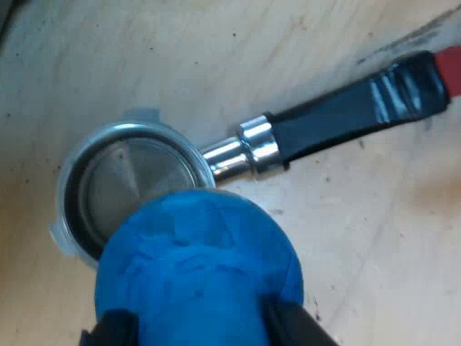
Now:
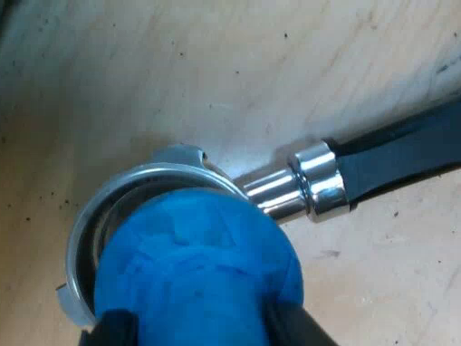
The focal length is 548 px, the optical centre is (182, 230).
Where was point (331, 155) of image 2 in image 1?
[268, 125]
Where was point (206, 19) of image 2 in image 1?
[171, 21]
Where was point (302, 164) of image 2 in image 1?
[246, 132]
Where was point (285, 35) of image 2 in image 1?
[234, 34]
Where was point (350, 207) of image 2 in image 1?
[285, 168]
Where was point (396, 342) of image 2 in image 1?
[333, 288]
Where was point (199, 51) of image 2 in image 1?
[166, 46]
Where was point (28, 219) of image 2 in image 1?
[27, 181]
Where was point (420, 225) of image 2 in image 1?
[348, 189]
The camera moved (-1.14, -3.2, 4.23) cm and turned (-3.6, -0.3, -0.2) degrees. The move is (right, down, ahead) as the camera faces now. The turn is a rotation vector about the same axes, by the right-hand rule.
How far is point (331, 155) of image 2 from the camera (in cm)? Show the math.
Match in image 1: (268, 125)
Lens distortion: small
With the camera's turn undone = (268, 125) rotated by (3.6, 0.3, 0.2) degrees = (273, 89)
Parallax in y = 89 - 155 = -66 px
Pixels from centre = 89 - 230 = -141 px
Depth = (focal length * move down - pixels from centre * move ahead) / parallax = (548 * (-3.2) - (-141) * 4.23) / (-66) = (-1753.6 - (-596.43)) / (-66) = -1157.17 / (-66) = 17.5 cm
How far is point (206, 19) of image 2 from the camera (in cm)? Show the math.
Match in image 1: (171, 21)
Lens distortion: small
With the camera's turn undone = (171, 21) rotated by (3.6, 0.3, 0.2) degrees = (174, -19)
Parallax in y = -19 - 19 = -38 px
Pixels from centre = -19 - 230 = -249 px
Depth = (focal length * move down - pixels from centre * move ahead) / parallax = (548 * (-3.2) - (-249) * 4.23) / (-38) = (-1753.6 - (-1053.27)) / (-38) = -700.33 / (-38) = 18.4 cm
